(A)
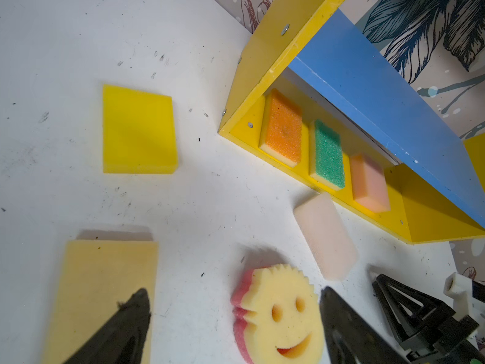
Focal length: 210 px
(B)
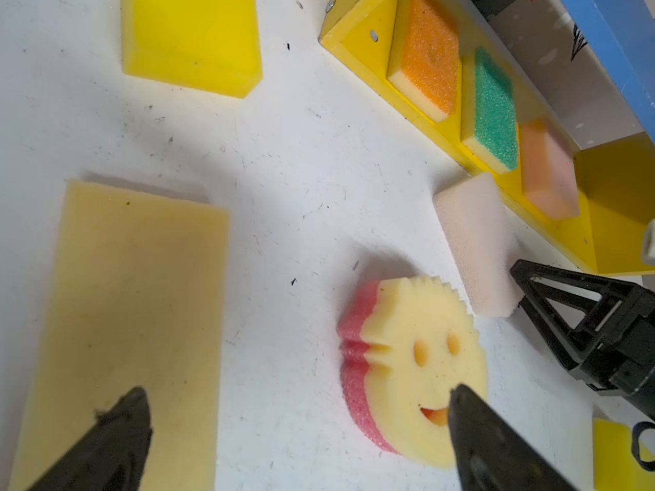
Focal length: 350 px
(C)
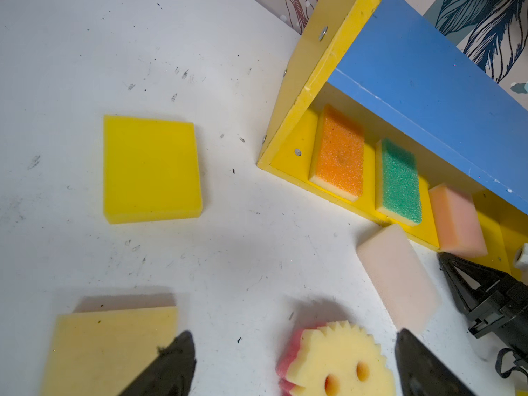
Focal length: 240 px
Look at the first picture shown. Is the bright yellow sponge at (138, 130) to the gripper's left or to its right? Left
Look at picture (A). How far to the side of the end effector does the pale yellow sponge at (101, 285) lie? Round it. Left by 10 cm
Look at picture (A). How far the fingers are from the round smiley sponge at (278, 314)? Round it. 16 cm
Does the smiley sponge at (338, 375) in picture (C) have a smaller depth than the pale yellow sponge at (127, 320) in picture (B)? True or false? False
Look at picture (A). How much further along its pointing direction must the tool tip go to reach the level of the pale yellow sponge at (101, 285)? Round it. 5 cm
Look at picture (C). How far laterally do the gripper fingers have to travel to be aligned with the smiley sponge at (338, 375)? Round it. Right by 4 cm
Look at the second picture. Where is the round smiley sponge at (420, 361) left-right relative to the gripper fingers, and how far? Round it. Right by 8 cm
